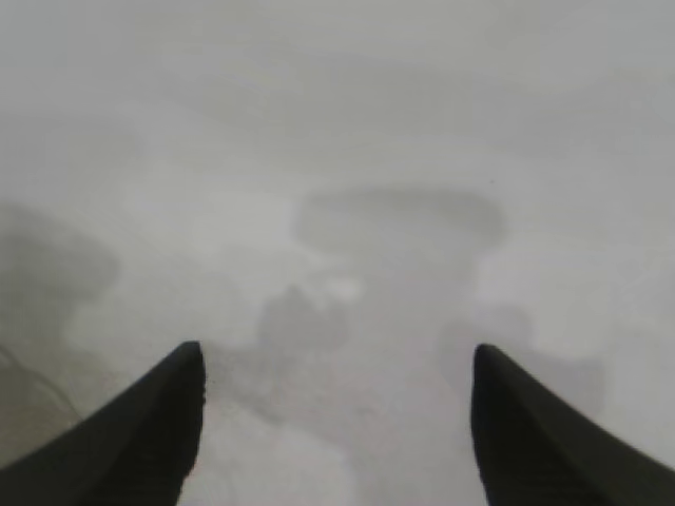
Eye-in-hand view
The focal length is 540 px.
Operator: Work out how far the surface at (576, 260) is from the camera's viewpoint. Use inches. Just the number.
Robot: 9.1
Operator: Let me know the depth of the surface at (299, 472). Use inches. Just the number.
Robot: 9.3
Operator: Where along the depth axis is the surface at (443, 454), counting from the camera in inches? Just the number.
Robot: 9.0
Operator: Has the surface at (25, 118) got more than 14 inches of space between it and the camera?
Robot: No.
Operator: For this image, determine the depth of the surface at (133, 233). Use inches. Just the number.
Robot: 10.1
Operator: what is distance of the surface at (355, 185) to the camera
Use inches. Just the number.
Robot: 9.7
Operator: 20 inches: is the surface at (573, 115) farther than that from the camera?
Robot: No.
